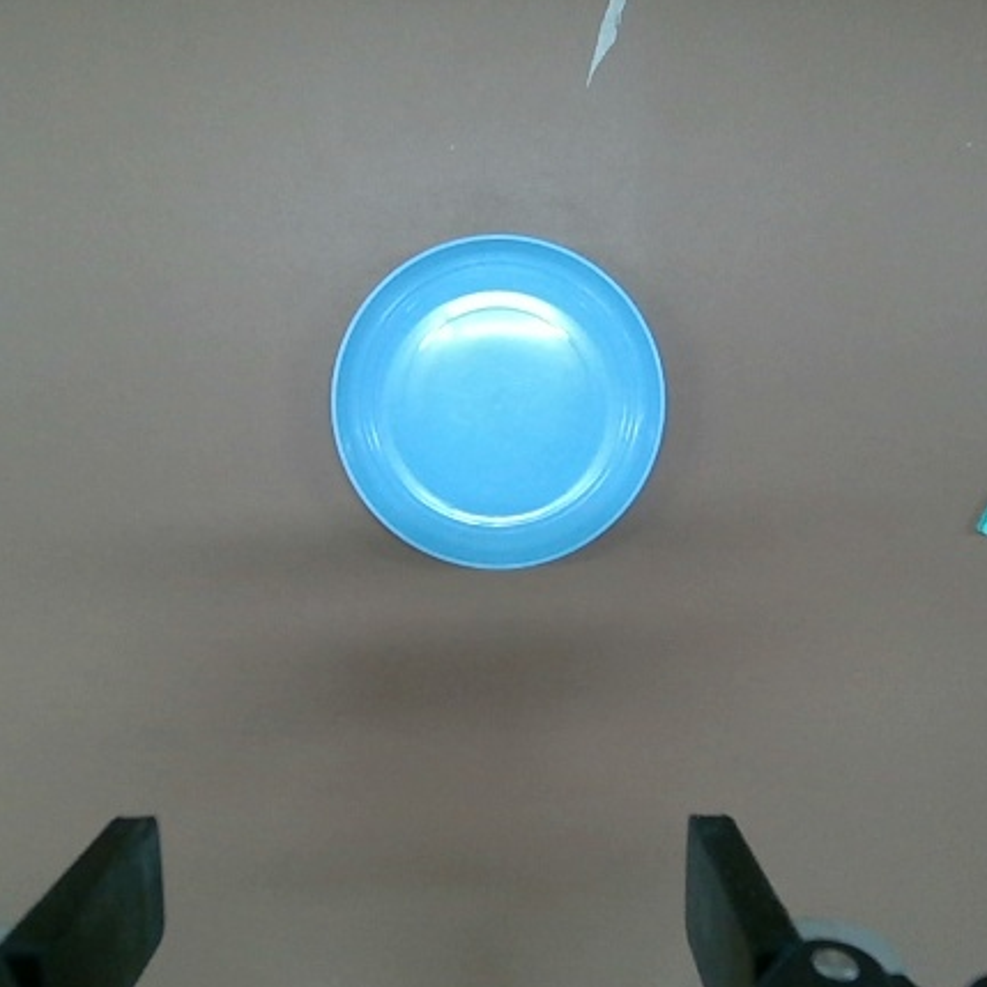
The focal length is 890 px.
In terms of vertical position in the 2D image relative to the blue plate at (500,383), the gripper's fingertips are further down.
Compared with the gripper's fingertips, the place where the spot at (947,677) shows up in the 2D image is higher.
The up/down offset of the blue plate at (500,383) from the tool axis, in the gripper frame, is 9.8 centimetres up.
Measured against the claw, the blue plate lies right.
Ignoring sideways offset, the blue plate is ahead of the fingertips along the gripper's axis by 39.0 centimetres.
